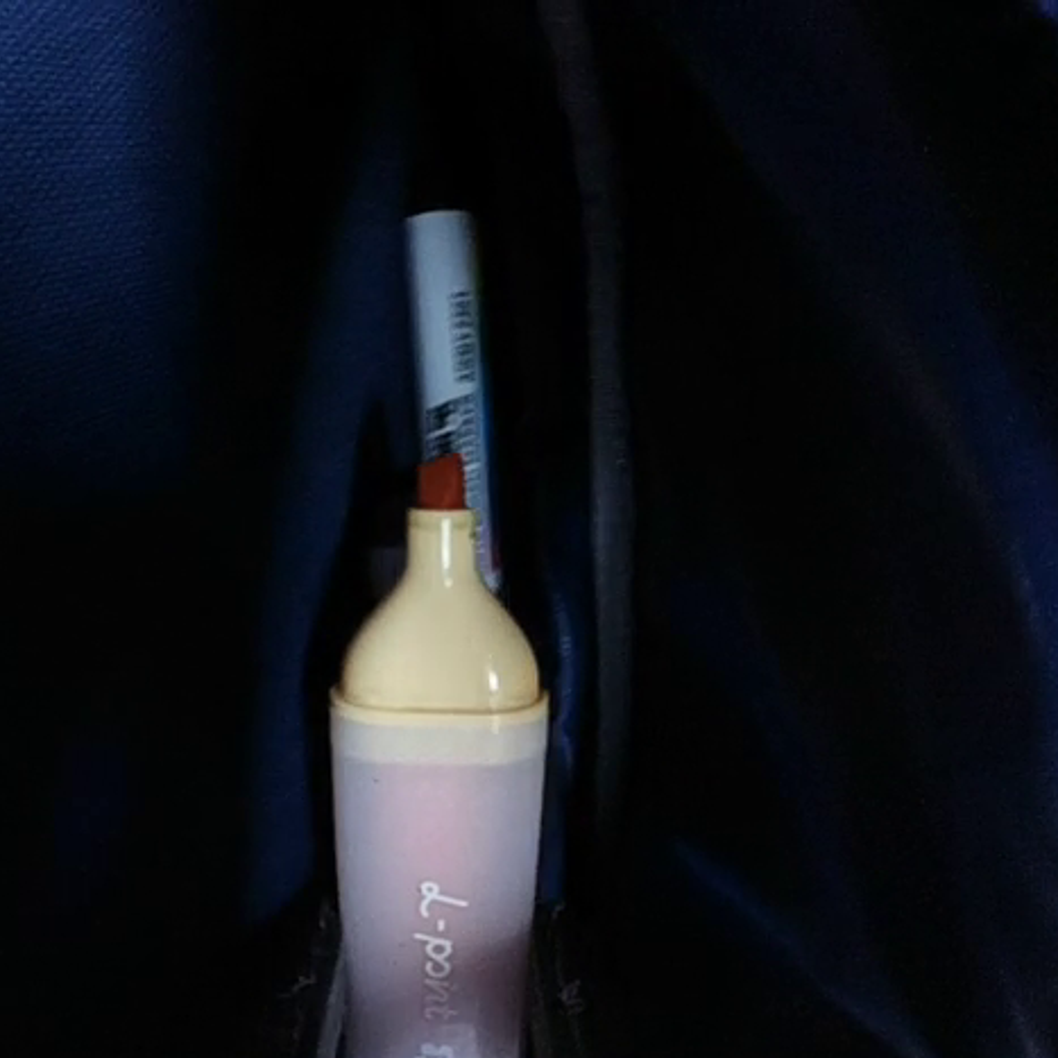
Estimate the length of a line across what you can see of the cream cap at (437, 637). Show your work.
Physical size ≈ 2.0 cm
Endpoints: (437, 510), (437, 712)
Apparent size = 712 − 510 = 202 px
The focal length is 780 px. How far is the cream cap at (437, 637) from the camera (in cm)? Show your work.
Distance = focal length × physical size ÷ apparent size = 780 × 2.0 ÷ 202 = 7.7 cm
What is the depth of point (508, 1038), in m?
0.076
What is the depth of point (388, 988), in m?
0.074
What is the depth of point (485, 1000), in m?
0.073
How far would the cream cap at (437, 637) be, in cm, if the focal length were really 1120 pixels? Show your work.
Distance = focal length × physical size ÷ apparent size = 1120 × 2.0 ÷ 202 = 11.1 cm
